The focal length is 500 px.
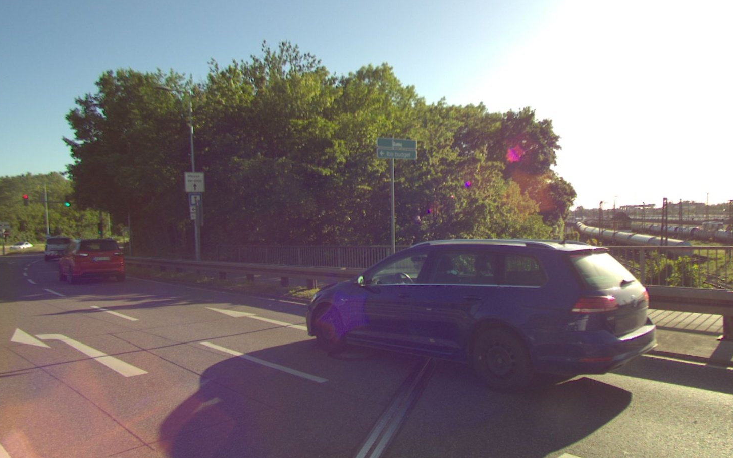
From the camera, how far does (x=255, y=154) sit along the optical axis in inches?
985

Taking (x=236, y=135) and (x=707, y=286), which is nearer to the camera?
(x=707, y=286)

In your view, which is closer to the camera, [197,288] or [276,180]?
[197,288]

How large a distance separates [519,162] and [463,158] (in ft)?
109

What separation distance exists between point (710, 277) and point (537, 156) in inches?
1865

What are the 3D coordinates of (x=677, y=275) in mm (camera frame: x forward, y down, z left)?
(3905, 359, -2474)

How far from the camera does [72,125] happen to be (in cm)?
3676

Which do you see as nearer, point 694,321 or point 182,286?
point 694,321

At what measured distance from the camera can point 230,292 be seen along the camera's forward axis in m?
14.9

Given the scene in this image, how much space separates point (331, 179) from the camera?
2068cm

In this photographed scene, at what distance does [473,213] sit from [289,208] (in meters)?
7.39

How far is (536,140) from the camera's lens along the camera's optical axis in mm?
51763

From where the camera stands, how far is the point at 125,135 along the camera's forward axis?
34164 millimetres

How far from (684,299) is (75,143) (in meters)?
39.8

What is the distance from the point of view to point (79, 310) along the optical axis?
11.6m

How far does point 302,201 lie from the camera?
64.9ft

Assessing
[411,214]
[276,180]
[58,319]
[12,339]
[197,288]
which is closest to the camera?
[12,339]

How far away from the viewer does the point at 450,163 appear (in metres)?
19.2

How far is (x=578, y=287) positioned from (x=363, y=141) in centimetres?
2144

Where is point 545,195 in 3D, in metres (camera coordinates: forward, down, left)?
(49.37, -3.22, -17.82)

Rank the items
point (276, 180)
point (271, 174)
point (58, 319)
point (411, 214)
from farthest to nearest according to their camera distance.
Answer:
point (276, 180) → point (271, 174) → point (411, 214) → point (58, 319)

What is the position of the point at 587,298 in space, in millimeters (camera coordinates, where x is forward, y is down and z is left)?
(4221, 572, -1886)

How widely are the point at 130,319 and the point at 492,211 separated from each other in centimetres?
1240
